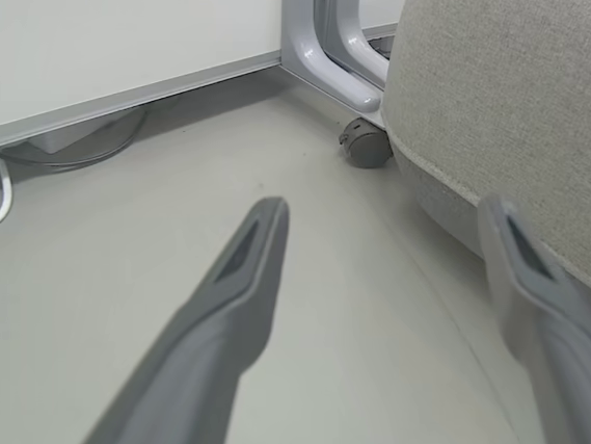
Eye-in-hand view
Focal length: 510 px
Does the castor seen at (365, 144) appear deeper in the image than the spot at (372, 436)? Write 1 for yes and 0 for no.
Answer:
1
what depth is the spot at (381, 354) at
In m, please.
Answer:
0.431 metres
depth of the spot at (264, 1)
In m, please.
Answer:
0.595 metres
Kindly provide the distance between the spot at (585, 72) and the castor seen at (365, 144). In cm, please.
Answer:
33.5 centimetres
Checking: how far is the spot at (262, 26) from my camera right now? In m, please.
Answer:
0.615 metres
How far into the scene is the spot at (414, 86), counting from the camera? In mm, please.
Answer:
396 millimetres
